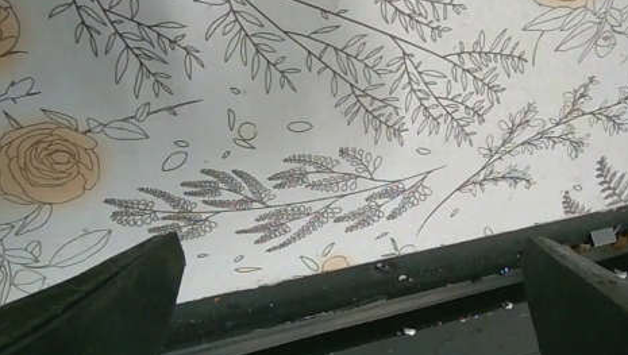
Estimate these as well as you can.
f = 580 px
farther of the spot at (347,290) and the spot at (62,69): The spot at (347,290).
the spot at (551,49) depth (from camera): 197 millimetres.
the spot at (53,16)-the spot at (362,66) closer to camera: The spot at (53,16).
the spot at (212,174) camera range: 185 millimetres.
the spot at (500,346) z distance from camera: 274 millimetres.
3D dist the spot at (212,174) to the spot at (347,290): 81 millimetres.
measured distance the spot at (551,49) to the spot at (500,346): 148 millimetres.
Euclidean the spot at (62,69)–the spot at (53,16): 14 millimetres.
